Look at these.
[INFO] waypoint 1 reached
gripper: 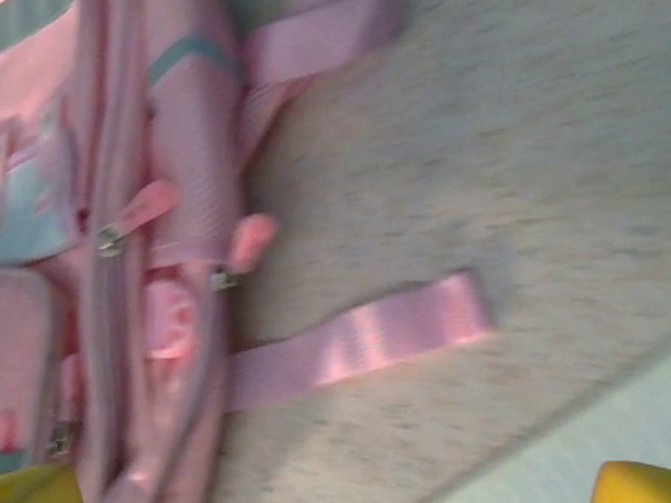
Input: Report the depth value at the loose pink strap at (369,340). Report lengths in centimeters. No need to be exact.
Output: 23
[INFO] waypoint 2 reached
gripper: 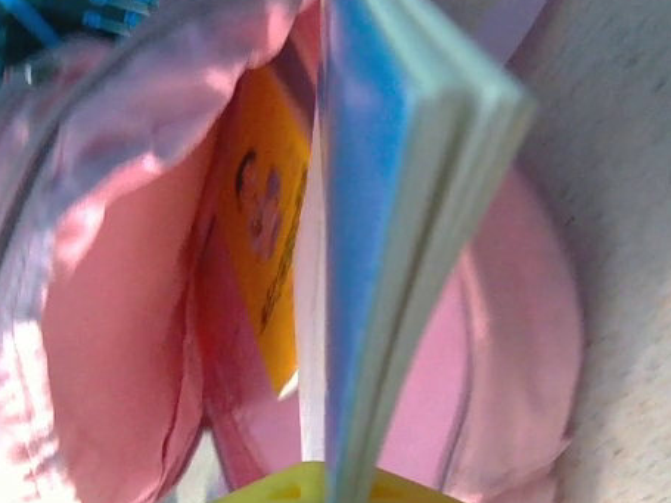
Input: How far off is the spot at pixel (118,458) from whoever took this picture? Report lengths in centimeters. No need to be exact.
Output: 26
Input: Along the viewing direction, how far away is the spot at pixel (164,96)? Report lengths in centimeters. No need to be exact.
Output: 20
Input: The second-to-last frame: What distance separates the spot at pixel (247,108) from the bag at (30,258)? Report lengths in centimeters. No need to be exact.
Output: 14
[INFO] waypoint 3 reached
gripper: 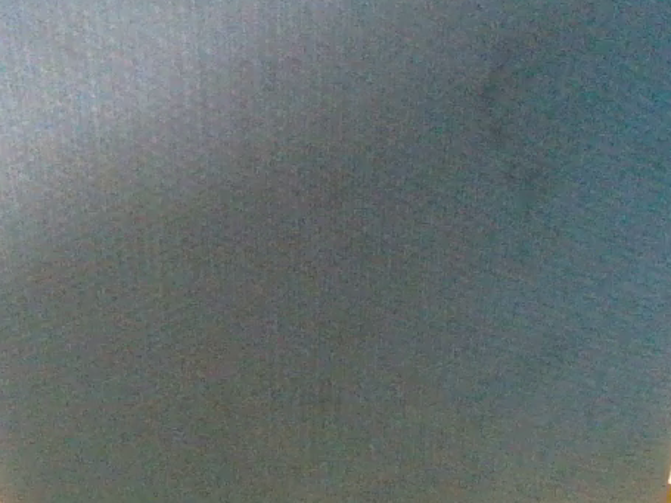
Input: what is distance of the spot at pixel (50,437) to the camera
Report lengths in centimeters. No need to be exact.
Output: 6
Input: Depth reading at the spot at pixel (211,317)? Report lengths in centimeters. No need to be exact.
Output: 5
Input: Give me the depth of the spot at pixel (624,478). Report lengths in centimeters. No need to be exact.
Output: 6
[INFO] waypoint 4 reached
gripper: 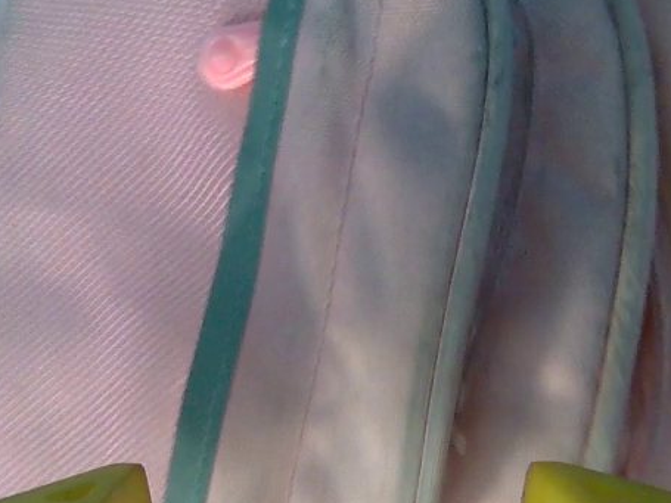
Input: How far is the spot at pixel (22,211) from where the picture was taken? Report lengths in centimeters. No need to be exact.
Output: 16
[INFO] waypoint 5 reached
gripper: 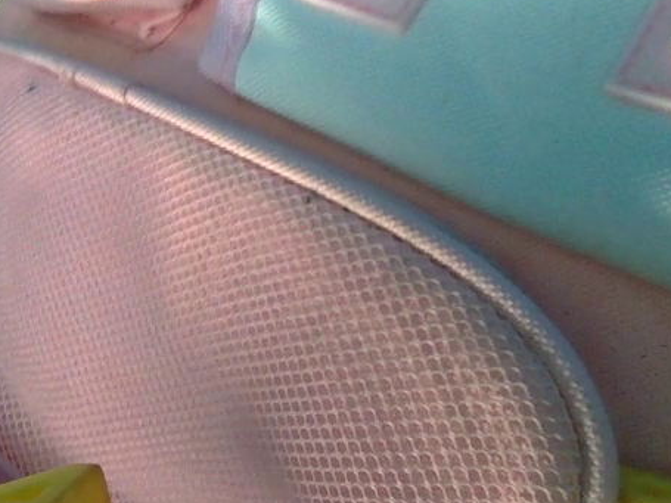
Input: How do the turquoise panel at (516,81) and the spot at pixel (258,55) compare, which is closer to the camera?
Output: turquoise panel at (516,81)
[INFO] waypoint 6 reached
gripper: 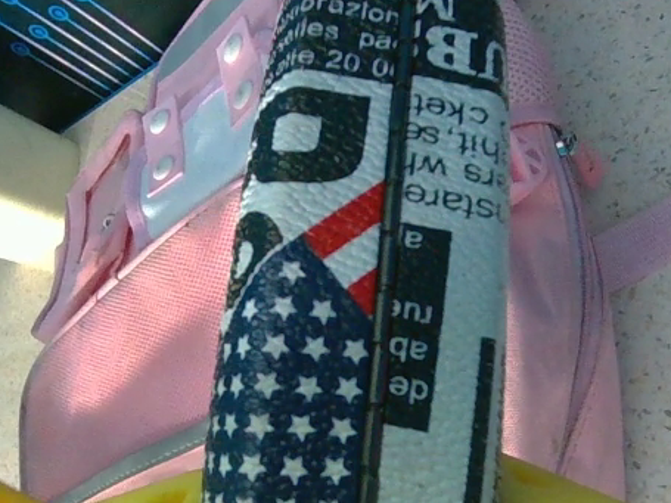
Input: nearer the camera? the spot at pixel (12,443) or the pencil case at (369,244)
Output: pencil case at (369,244)
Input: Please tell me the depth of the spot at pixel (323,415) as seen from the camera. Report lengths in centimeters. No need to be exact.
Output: 6
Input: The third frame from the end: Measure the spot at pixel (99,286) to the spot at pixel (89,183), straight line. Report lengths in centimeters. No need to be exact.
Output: 3
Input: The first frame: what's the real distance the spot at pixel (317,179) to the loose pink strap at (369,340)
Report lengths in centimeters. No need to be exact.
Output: 8
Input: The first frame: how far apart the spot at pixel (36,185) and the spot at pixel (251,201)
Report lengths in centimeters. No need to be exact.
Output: 11
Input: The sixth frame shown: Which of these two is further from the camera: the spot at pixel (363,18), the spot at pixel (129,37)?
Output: spot at pixel (129,37)
